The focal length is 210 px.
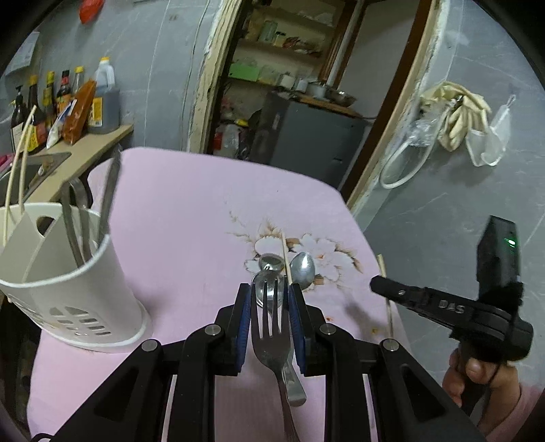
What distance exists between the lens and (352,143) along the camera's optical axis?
107.0 cm

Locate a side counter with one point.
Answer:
(85, 146)

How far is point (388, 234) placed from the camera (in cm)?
82.5

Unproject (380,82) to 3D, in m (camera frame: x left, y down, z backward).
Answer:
(-0.654, -0.909, -0.852)

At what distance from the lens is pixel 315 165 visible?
1146mm

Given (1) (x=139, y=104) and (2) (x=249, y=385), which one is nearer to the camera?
(2) (x=249, y=385)

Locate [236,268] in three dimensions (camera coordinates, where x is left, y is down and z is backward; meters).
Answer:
(0.041, 0.040, -0.262)

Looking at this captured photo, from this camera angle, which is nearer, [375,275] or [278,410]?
[278,410]

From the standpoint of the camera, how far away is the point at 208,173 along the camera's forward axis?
0.365m

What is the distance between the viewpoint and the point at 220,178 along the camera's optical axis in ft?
1.214

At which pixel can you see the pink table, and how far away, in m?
(177, 218), 0.287 m

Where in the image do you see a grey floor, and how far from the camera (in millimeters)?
(442, 211), 554 millimeters

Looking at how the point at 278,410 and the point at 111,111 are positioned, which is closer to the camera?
the point at 278,410

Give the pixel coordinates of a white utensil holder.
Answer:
[61,282]

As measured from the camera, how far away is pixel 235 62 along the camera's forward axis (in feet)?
4.332

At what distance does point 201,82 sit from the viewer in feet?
1.579

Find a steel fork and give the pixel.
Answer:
(273, 335)

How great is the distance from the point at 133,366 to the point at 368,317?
0.908 ft

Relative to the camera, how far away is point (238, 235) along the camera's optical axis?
0.303 metres

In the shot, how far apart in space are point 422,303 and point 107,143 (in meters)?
0.698

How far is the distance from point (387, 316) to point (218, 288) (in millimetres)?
242

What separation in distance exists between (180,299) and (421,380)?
22.3 cm
